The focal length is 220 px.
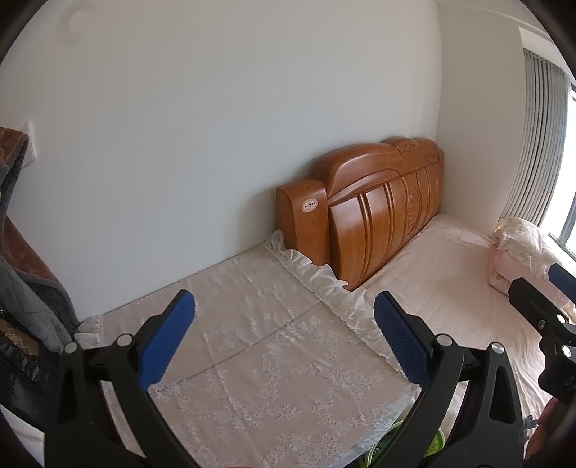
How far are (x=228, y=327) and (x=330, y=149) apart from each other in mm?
634

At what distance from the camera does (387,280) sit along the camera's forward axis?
95.3 centimetres

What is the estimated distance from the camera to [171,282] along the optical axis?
0.572 m

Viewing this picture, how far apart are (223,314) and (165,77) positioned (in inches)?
22.06

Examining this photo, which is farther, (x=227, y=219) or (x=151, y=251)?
(x=227, y=219)

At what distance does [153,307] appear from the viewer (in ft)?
1.632

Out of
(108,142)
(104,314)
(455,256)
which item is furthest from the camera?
(455,256)

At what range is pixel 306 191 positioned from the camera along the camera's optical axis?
62.1cm

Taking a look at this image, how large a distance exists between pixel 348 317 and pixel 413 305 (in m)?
0.565

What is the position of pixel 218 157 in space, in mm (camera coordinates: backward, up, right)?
(-510, 192, -163)

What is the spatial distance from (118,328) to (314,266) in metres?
0.577

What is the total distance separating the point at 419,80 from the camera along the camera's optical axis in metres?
0.878

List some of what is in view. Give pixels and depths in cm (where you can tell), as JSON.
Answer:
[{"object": "carved wooden headboard", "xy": [382, 212], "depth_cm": 83.5}, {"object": "white lace cloth", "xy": [274, 360]}, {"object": "pink sheet", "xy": [446, 274], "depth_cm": 94.5}]

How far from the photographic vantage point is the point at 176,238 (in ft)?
1.757

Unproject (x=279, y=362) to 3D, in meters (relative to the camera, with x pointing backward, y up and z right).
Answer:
(-0.390, -0.255, -0.009)

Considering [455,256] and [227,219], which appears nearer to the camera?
[227,219]

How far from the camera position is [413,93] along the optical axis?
34.96 inches

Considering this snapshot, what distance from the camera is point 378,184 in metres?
0.808
